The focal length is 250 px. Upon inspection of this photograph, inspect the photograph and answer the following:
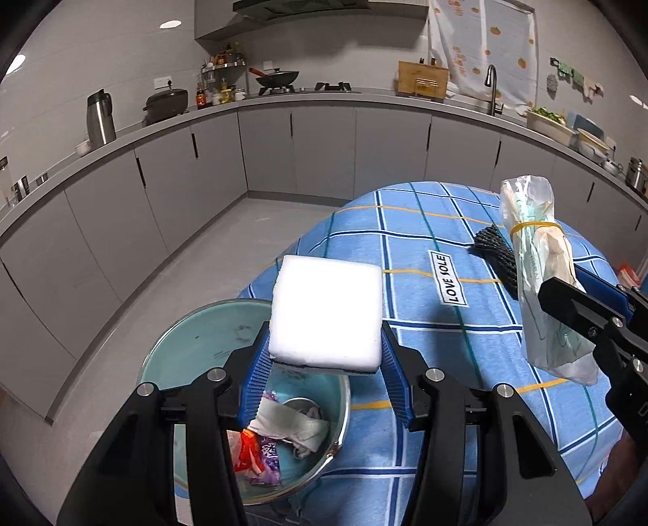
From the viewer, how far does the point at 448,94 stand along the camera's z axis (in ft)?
4.471

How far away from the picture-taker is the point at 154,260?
1.098 metres

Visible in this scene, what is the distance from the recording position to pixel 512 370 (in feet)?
0.582

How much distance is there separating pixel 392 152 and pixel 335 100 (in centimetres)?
45.6

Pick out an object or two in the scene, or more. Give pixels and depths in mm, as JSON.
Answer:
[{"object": "teal trash bin", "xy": [195, 344], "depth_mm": 274}, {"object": "white foam block", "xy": [327, 314], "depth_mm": 113}]

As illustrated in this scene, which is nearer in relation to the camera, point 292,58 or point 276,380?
point 276,380

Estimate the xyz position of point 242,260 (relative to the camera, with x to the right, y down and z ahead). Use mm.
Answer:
(-443, -30, 1302)

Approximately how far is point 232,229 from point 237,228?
3.7 centimetres

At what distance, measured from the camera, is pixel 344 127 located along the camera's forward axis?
4.290ft

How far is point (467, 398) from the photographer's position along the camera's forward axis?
6.6 cm

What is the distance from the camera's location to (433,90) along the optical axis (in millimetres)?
1315

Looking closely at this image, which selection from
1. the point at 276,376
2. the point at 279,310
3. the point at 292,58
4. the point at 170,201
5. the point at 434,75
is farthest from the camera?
the point at 292,58

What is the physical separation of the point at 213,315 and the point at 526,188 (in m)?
0.337

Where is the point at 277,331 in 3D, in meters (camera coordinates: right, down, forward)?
(-0.021, 0.029, 0.108)

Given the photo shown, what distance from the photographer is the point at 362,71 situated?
1.452m

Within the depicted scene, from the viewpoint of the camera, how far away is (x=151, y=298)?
3.479 ft

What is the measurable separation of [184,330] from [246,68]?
2.332 metres

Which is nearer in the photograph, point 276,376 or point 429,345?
point 429,345
